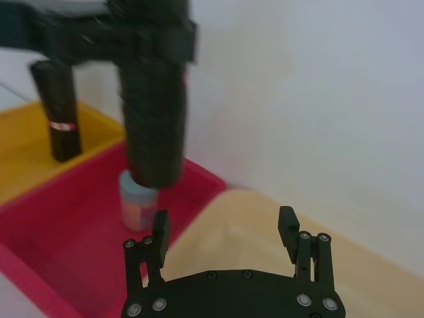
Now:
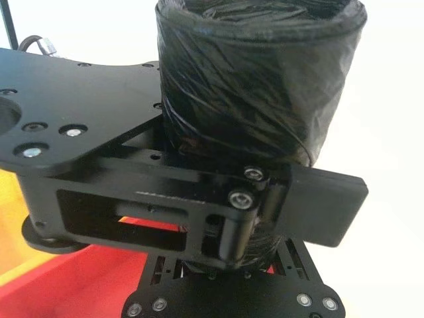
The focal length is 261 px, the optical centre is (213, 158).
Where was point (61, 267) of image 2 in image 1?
[40, 197]
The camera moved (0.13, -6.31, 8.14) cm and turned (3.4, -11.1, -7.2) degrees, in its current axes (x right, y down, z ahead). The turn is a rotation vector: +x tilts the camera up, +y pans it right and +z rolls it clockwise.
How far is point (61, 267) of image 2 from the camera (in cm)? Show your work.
In image 1: (40, 197)
Lens distortion: small
Corrected for the turn = (40, 197) rotated by (-3.4, 11.1, 7.2) degrees = (100, 191)
Parallax in y = 191 − 267 = -76 px
Pixels from centre = 191 − 158 = 33 px
Depth = (focal length × move down − pixels from centre × move ahead) / parallax = (261 × (-6.31) − 33 × 8.14) / (-76) = (-1646.91 − 268.62) / (-76) = -1915.53 / (-76) = 25.2 cm
